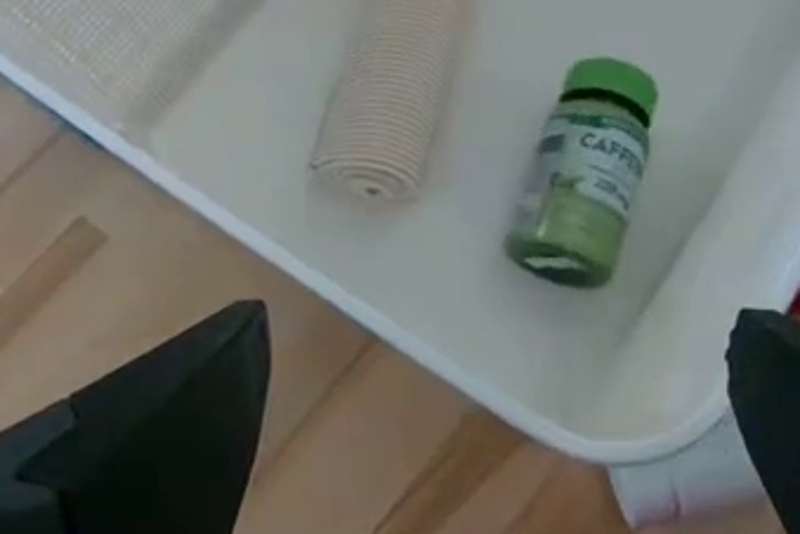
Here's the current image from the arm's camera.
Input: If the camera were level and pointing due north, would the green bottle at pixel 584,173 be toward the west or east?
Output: east
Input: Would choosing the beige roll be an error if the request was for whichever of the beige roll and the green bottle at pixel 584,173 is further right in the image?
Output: yes
